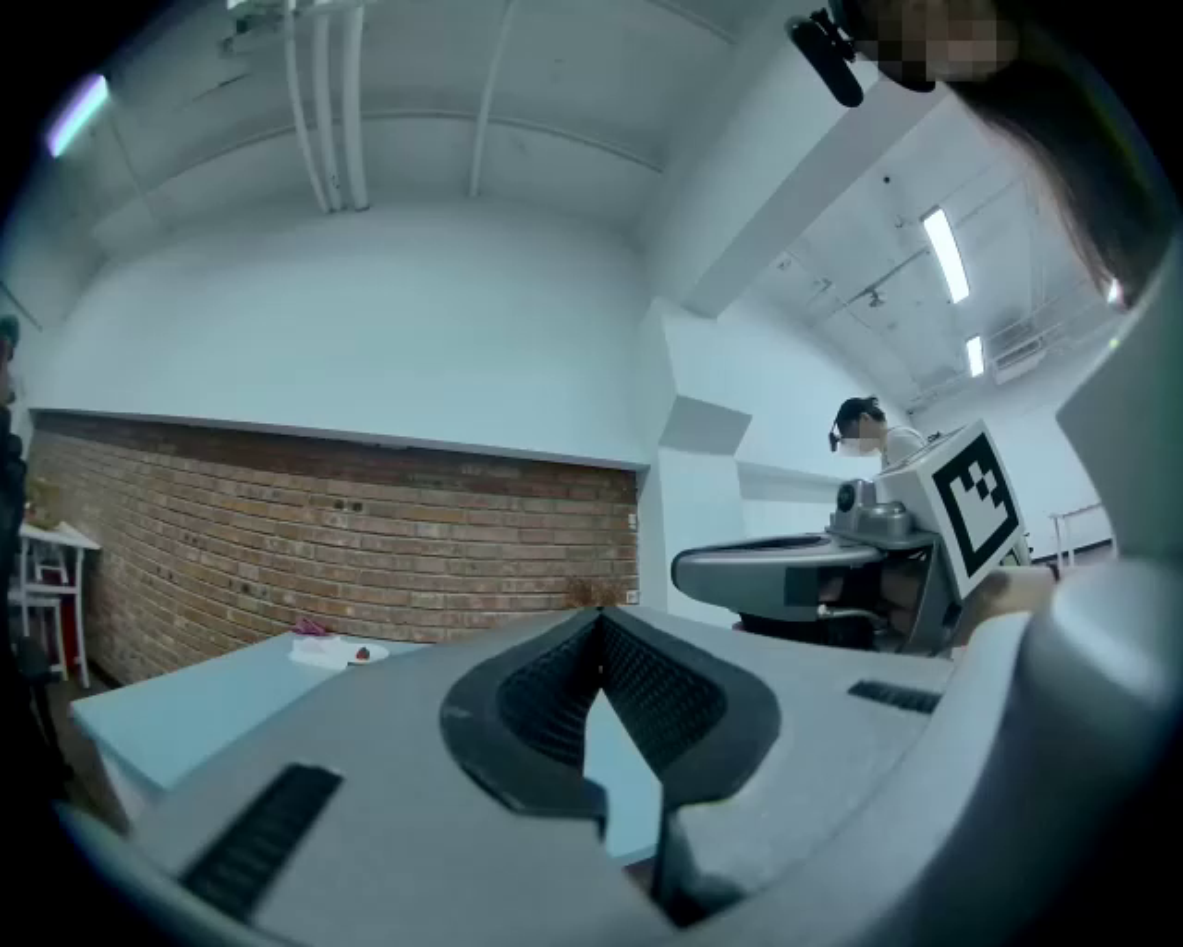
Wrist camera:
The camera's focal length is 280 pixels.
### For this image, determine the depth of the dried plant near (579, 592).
33.4 in

